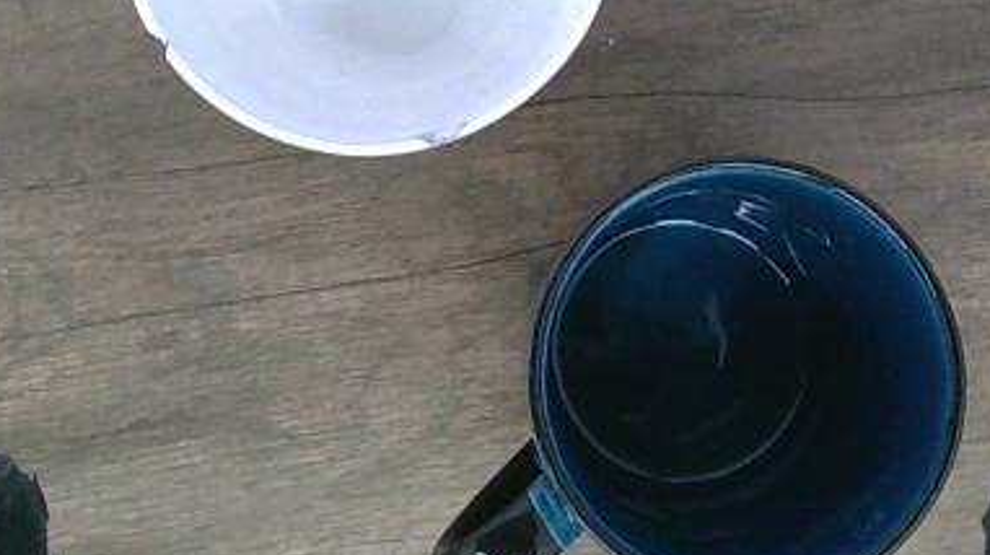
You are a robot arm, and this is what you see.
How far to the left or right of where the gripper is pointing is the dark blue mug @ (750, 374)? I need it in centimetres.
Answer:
Should be 6.6 cm right.
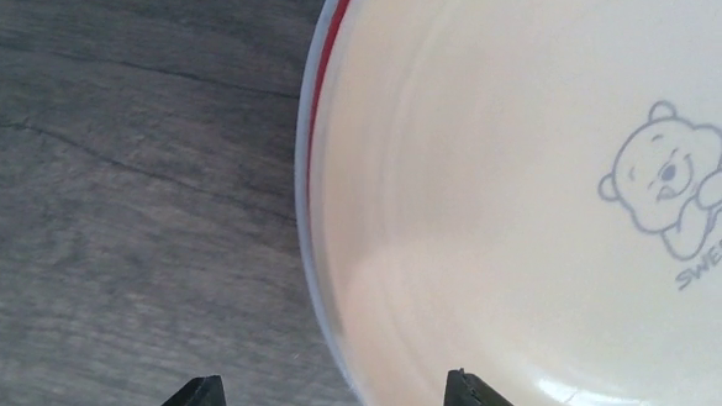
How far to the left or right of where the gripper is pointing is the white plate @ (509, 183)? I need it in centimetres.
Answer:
Should be 4.7 cm right.
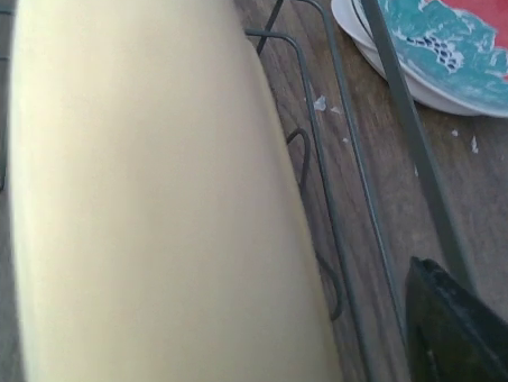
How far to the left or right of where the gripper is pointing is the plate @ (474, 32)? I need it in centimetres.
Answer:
Should be 14.8 cm right.
